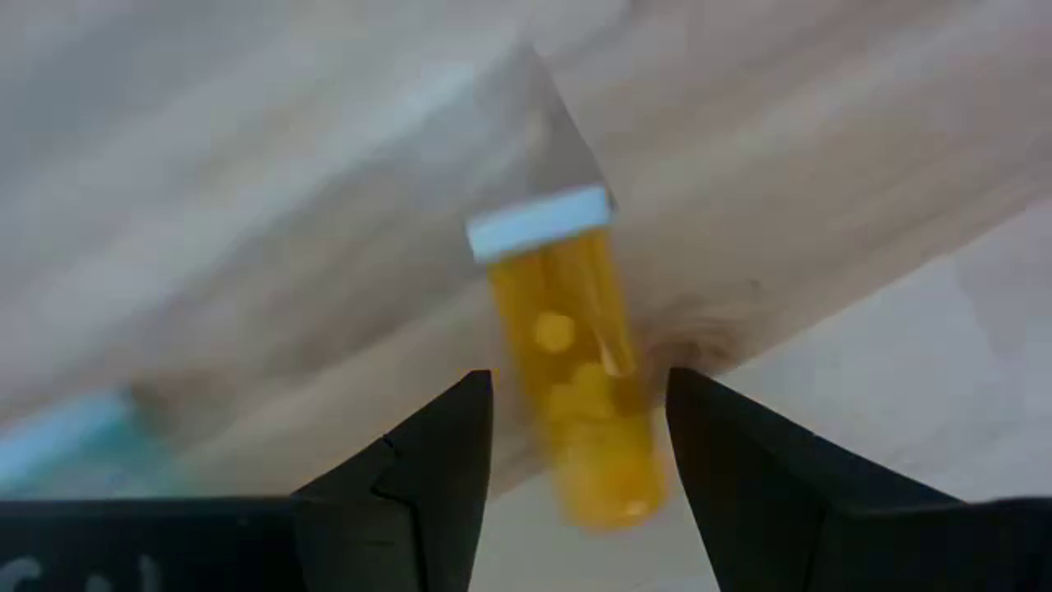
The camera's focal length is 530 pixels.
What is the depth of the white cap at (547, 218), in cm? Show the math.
True size ~ 2.8 cm
Opposite edges: (471, 245), (605, 199)
Apparent size = sqrt((605 - 471)**2 + (245 - 199)**2) = 142 px
Depth = focal length * true size / apparent size = 530 * 2.8 / 142 = 10.5 cm
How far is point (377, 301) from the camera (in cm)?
11.6
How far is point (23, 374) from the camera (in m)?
0.117
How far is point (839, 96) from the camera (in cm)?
11.3
